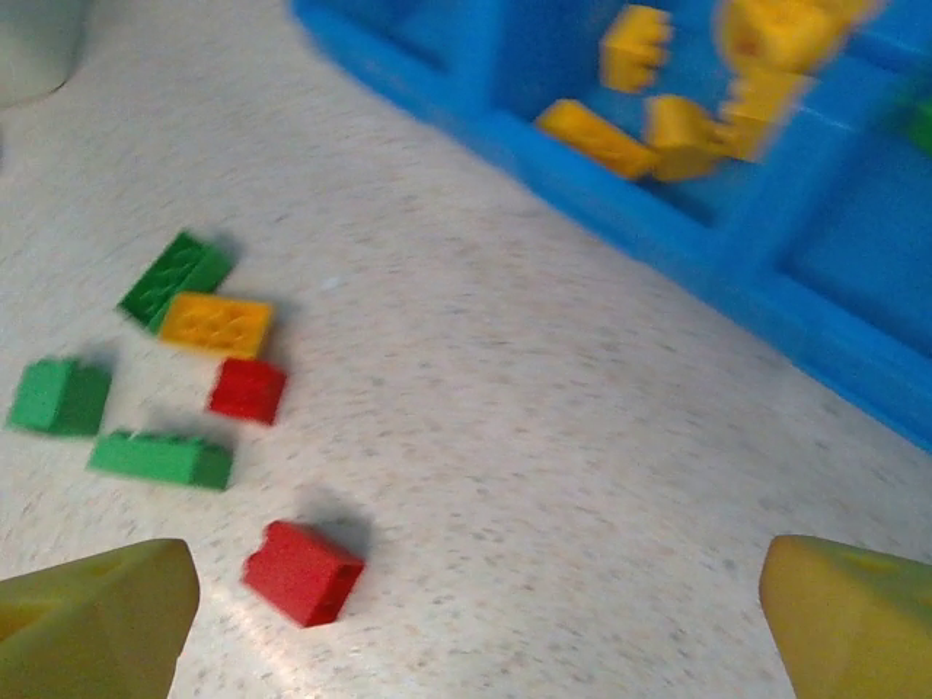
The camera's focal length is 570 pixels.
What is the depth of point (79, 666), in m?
0.068
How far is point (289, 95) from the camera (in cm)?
40.4
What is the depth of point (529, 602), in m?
0.254
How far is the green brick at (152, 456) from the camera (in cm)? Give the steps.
Real span ≈ 7.0 cm
Opposite edges: (95, 448), (230, 467)
Apparent span = √((230 − 95)² + (467 − 448)²) = 136 px
Depth = focal length × real span ÷ apparent span = 570 × 7.0 ÷ 136 = 29.3 cm
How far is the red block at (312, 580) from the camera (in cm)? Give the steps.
Real span ≈ 4.5 cm
Opposite edges: (261, 549), (344, 600)
Apparent span = √((344 − 261)² + (600 − 549)²) = 97 px
Depth = focal length × real span ÷ apparent span = 570 × 4.5 ÷ 97 = 26.4 cm
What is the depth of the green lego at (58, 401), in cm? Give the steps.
Real span ≈ 4.3 cm
Opposite edges: (52, 434), (66, 358)
Apparent span = √((66 − 52)² + (434 − 358)²) = 77 px
Depth = focal length × real span ÷ apparent span = 570 × 4.3 ÷ 77 = 31.8 cm
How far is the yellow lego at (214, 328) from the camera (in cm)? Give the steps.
Real span ≈ 3.2 cm
Opposite edges: (211, 352), (219, 297)
Apparent span = √((219 − 211)² + (352 − 297)²) = 56 px
Depth = focal length × real span ÷ apparent span = 570 × 3.2 ÷ 56 = 32.6 cm
